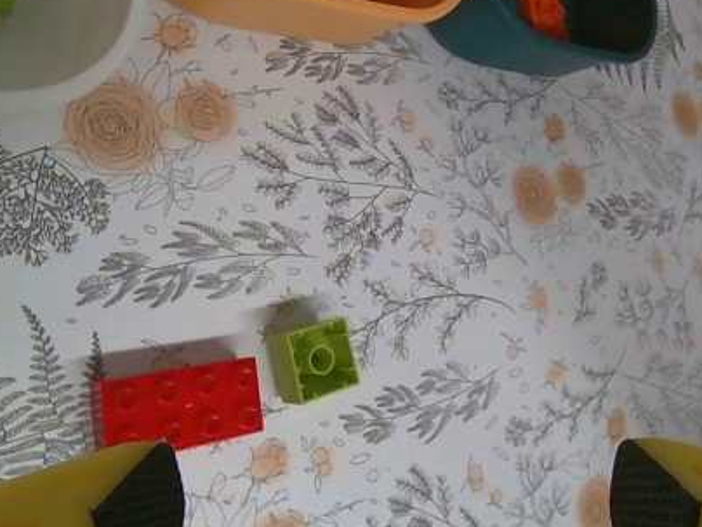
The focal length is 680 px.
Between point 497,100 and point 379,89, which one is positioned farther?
point 497,100

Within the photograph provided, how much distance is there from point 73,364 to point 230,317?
6.7 centimetres

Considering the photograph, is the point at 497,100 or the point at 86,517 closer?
the point at 86,517

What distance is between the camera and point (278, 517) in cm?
30.9

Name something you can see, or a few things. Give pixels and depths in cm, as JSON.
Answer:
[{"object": "loose red brick", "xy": [183, 402], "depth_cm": 27.2}]

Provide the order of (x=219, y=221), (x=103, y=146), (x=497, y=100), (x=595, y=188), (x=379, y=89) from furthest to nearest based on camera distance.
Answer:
1. (x=595, y=188)
2. (x=497, y=100)
3. (x=379, y=89)
4. (x=219, y=221)
5. (x=103, y=146)

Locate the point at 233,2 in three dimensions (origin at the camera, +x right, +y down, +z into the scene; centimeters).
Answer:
(-5.0, -11.1, 28.3)

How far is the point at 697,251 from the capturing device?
0.528m

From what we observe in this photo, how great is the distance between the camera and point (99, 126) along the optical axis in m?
0.286

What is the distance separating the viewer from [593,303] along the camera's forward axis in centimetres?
44.8

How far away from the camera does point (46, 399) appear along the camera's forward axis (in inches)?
10.40

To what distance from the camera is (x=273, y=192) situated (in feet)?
1.076

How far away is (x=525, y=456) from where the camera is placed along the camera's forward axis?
0.396 m

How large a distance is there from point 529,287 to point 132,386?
24.8 cm

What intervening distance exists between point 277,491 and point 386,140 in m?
0.187

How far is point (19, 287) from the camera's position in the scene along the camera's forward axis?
0.264m

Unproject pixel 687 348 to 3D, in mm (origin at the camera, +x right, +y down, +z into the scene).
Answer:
(254, 64, 501)

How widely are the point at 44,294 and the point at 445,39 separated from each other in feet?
0.835
